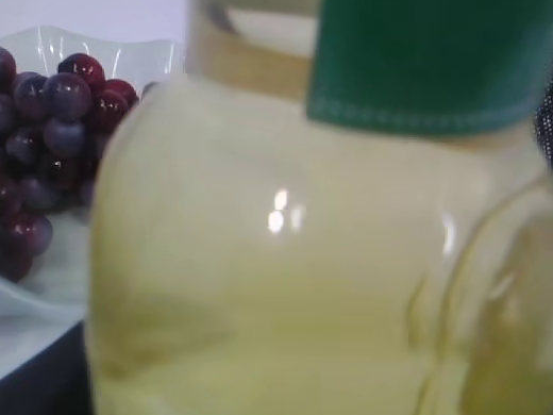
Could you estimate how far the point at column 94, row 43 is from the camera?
12.3 inches
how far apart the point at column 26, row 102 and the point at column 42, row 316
3.4 inches
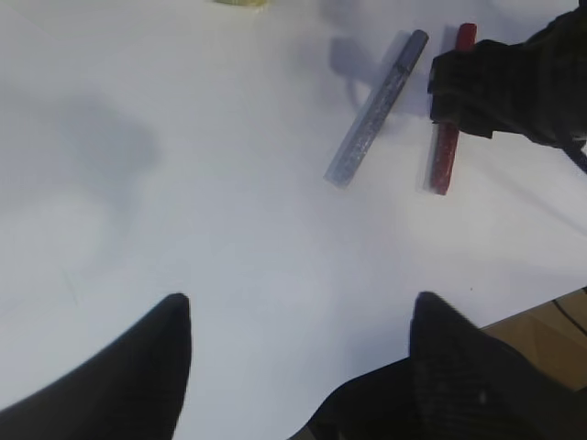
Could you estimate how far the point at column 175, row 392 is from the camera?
4.2 inches
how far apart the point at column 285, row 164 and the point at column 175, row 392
9.2 inches
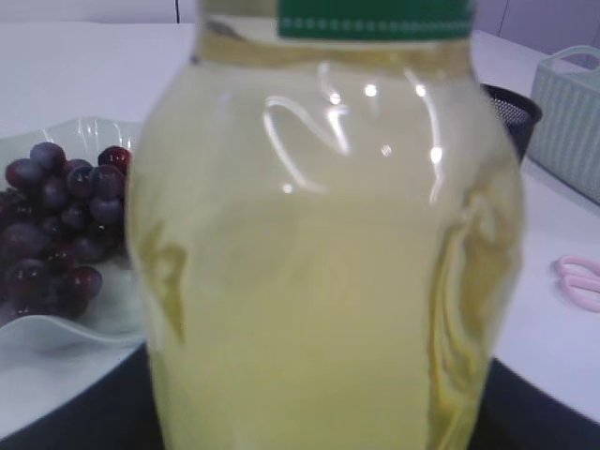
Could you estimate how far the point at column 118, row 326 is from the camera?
10.1 inches
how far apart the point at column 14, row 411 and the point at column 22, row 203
4.3 inches
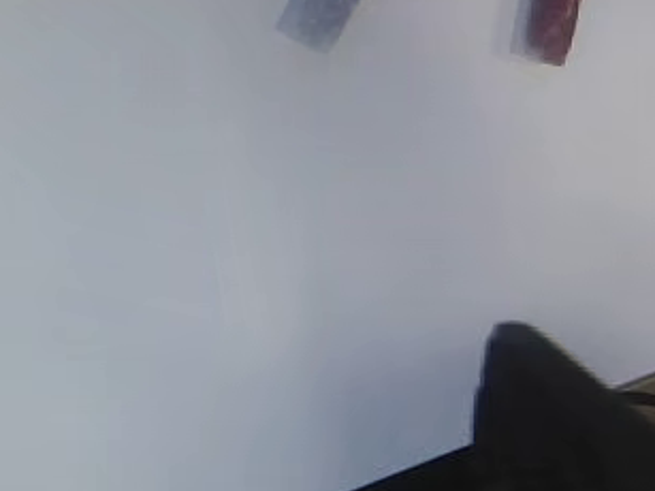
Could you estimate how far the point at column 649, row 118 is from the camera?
14.8 inches
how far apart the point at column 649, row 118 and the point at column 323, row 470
6.4 inches
